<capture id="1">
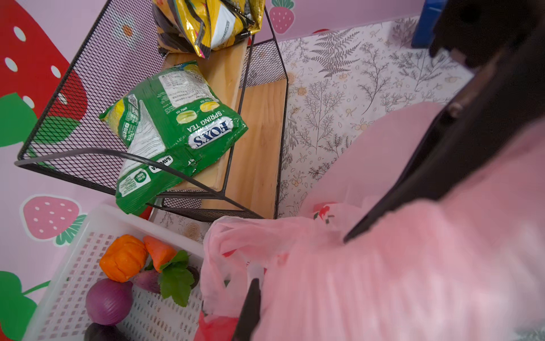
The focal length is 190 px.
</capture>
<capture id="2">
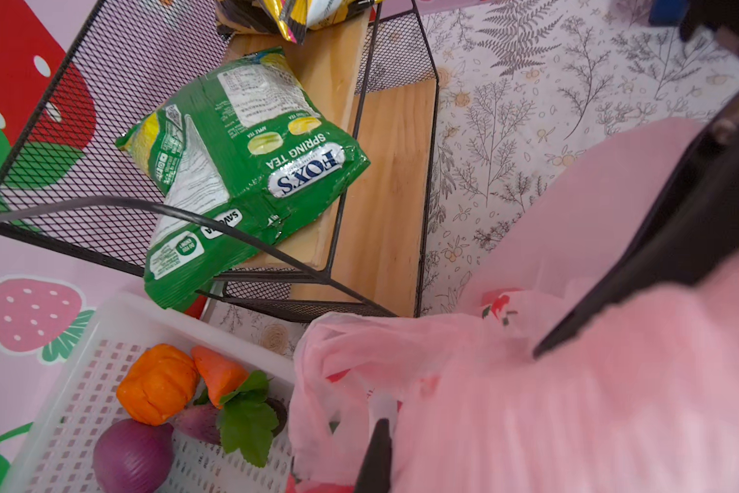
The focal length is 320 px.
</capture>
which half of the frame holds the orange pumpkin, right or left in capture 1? left
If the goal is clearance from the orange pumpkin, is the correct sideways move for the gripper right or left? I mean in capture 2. right
